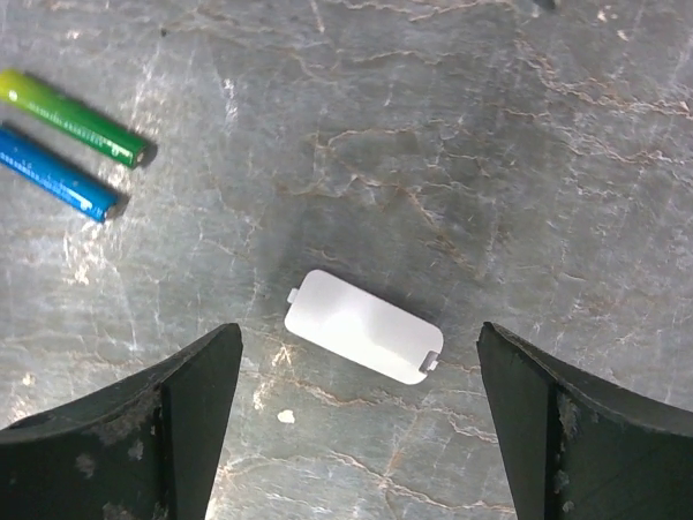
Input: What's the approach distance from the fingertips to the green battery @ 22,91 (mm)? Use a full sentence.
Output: Along where the gripper points, the separation between its tips and the green battery @ 22,91 is 48 mm.
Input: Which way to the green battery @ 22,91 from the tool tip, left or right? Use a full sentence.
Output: In the photo, the green battery @ 22,91 is found to the left of the gripper.
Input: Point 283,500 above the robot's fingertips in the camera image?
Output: No.
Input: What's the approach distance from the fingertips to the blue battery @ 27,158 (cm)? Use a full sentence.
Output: The approach-axis offset between the TCP and the blue battery @ 27,158 is 3.8 cm.
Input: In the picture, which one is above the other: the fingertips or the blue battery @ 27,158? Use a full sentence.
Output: In the picture, the blue battery @ 27,158 is above the fingertips.
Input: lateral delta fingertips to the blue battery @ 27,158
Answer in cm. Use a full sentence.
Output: Seen from the wrist camera, the blue battery @ 27,158 is offset from the fingertips by 10.3 cm left.
